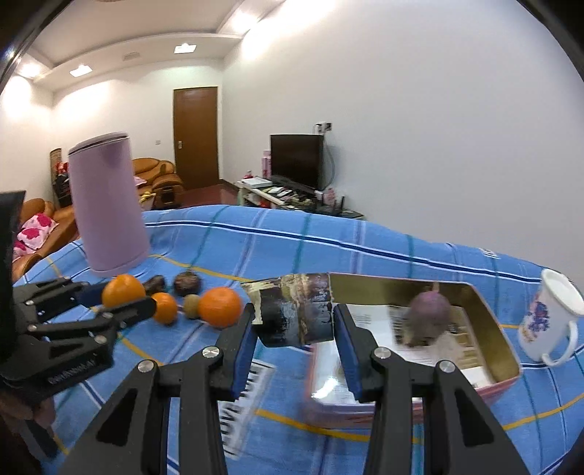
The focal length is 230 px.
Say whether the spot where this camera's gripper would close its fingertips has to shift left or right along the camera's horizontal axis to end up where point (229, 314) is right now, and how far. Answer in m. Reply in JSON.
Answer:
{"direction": "left", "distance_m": 0.068}

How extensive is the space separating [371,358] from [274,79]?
9.166 feet

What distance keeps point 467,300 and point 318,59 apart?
6.951 feet

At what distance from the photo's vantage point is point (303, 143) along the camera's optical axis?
170.7 cm

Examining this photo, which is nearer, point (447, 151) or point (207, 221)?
point (207, 221)

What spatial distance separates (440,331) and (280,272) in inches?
8.42

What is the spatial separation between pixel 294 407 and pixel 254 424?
36 millimetres

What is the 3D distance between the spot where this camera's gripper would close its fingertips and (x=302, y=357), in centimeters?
9.4

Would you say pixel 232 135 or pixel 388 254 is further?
pixel 232 135

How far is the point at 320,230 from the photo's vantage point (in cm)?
32.4

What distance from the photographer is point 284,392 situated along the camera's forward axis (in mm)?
163

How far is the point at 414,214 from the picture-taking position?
4.001 ft

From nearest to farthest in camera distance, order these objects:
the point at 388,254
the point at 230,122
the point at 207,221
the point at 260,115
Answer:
the point at 388,254
the point at 207,221
the point at 260,115
the point at 230,122

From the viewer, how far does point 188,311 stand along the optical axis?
0.743ft

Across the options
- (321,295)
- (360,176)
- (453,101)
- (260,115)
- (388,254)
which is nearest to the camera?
(321,295)

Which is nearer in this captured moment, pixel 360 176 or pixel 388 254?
pixel 388 254

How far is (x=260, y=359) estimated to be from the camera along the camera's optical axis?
0.629 ft

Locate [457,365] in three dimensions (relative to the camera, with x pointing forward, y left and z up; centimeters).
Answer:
(16.7, -17.3, -12.0)

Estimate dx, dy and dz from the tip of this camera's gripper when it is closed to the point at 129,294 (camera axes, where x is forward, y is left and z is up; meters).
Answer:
(0.007, 0.128, 0.004)

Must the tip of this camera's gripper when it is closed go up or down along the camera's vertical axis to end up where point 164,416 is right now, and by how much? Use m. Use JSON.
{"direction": "down", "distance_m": 0.022}

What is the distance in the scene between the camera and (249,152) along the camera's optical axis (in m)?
2.903

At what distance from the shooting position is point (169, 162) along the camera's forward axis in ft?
10.662

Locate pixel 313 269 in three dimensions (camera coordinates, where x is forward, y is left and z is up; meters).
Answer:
(0.298, -0.025, -0.023)

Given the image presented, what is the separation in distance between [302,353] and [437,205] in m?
1.244

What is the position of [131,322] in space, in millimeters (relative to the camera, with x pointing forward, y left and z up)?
(122, 115, -50)

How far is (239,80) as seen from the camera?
2.716 meters

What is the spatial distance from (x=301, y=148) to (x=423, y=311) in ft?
5.932
